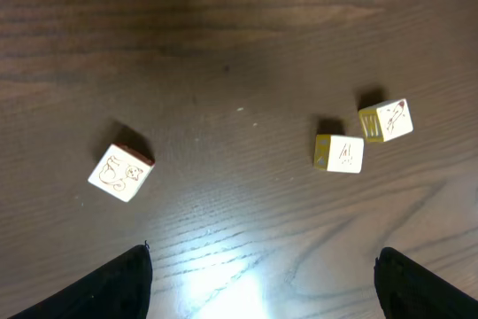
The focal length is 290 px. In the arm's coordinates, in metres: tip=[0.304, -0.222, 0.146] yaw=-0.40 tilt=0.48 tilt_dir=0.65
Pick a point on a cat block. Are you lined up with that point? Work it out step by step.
Cat block: at (384, 118)
Going straight down, the gripper lands at: (216, 192)
Error right in the picture ≈ 0.136 m
Error up in the picture ≈ 0.063 m
Picture right, in the arm's axes = (cos(yaw), sin(yaw)) = (cos(-0.40), sin(-0.40)) = (0.921, -0.389)
Picture up, in the arm's axes = (-sin(yaw), cos(yaw)) = (0.389, 0.921)
Move = error right × picture right + error up × picture up = 0.136 × (0.921, -0.389) + 0.063 × (0.389, 0.921) = (0.150, 0.005) m
Goal = tip + move = (0.304, -0.222) + (0.150, 0.005) = (0.454, -0.217) m
Distance to move = √(0.150² + 0.005²) = 0.150 m
Lined up (within 0.02 m)? 0.150 ≥ 0.02, so no
